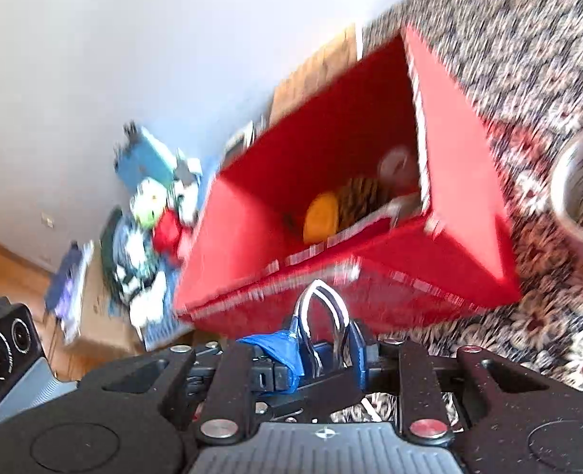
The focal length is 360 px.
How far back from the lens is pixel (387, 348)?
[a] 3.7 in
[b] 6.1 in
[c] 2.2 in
[a]
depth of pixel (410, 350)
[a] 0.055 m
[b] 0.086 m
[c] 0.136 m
[b]
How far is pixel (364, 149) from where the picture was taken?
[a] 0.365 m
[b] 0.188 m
[a]
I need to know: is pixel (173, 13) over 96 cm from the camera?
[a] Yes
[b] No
[b]
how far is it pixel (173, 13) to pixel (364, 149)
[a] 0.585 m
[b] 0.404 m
[a]
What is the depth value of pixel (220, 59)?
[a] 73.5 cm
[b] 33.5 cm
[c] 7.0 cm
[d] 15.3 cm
[a]
